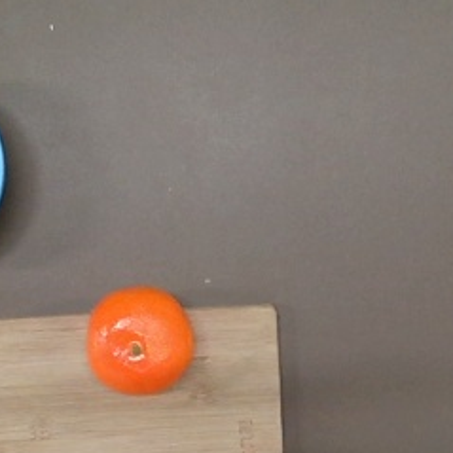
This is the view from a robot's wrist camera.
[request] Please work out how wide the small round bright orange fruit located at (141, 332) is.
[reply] 7 cm
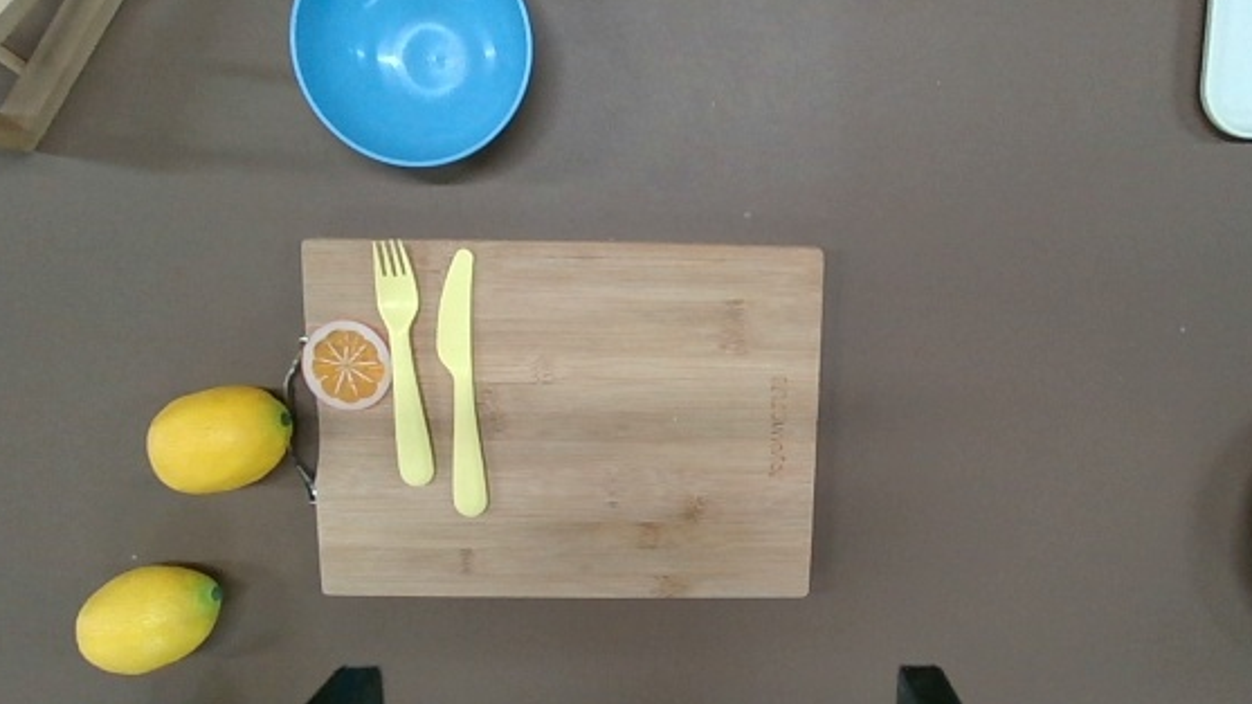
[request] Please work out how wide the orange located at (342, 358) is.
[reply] 5 cm
